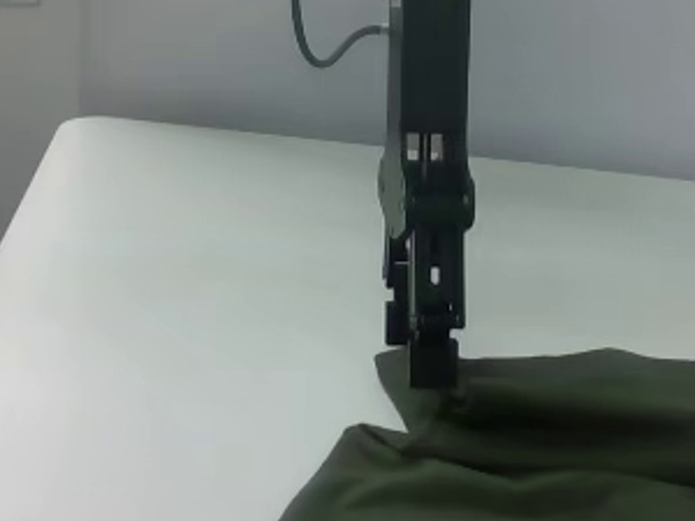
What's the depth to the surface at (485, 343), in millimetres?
593 millimetres
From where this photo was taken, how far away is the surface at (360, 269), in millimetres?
651 millimetres
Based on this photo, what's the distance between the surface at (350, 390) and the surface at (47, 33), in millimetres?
1194 millimetres
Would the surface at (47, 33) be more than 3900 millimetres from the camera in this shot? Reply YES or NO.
NO
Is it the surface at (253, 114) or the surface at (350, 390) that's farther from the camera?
The surface at (253, 114)
